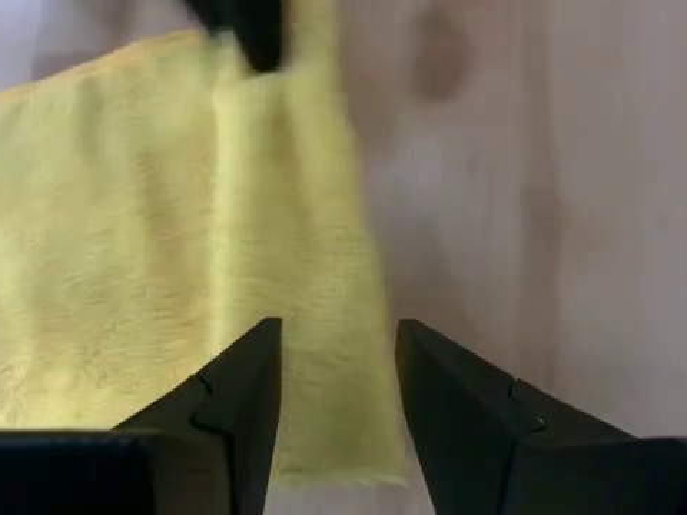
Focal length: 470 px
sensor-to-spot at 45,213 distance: 0.149 metres
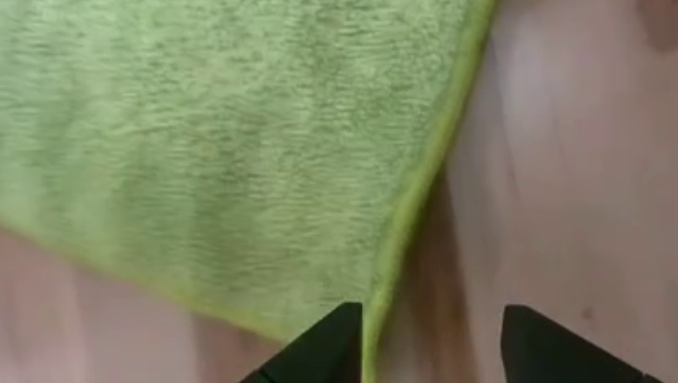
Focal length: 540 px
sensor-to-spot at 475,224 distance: 0.139 metres
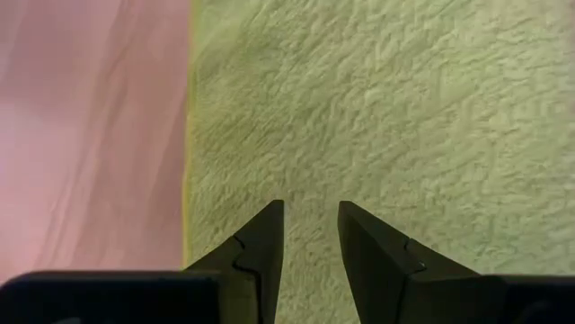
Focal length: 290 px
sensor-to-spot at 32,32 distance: 0.136 metres
